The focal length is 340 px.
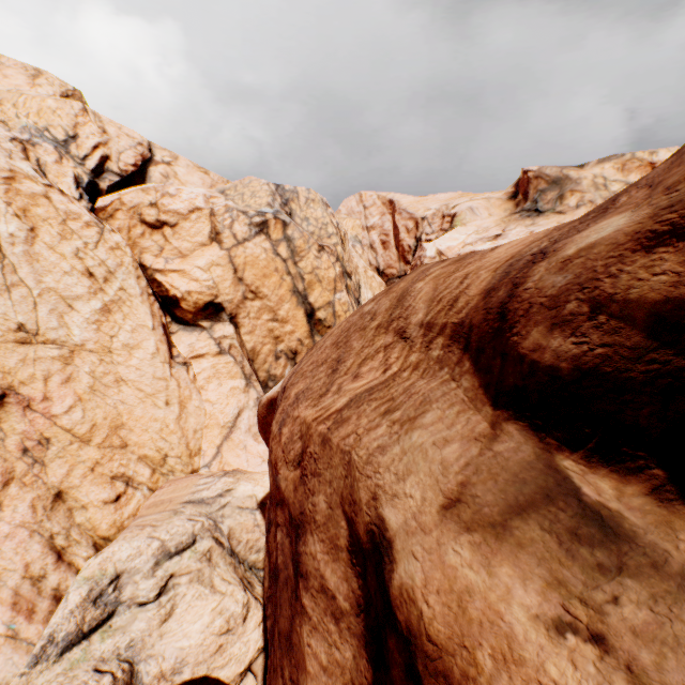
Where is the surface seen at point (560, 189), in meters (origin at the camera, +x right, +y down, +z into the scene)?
(20.02, -14.02, 31.48)

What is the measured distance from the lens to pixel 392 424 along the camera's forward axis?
3.56 m

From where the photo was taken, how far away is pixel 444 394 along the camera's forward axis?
11.7 feet

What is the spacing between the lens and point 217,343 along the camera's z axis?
74.8ft

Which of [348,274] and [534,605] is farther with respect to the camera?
[348,274]

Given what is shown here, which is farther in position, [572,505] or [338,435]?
[338,435]

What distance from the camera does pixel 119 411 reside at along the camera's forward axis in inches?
656

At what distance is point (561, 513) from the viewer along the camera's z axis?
2.22m

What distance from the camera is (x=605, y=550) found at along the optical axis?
199 centimetres

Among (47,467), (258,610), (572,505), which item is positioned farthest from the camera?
(47,467)

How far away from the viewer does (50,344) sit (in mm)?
15625

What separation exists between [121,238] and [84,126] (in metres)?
7.95

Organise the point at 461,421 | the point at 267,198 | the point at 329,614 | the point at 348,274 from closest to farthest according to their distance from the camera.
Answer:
the point at 461,421, the point at 329,614, the point at 267,198, the point at 348,274

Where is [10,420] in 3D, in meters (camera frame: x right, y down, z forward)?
(-12.75, 2.98, 13.14)

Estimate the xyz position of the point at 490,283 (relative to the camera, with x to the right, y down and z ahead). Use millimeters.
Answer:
(1660, -665, 3836)

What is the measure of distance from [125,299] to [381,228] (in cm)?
3355

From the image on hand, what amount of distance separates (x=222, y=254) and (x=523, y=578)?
82.3ft

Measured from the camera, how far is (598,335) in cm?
230

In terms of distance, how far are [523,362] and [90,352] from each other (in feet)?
65.3

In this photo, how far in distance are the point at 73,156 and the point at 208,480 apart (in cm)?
2140

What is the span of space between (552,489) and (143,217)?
26370 millimetres

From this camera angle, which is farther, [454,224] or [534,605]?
[454,224]

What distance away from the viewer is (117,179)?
2305 cm
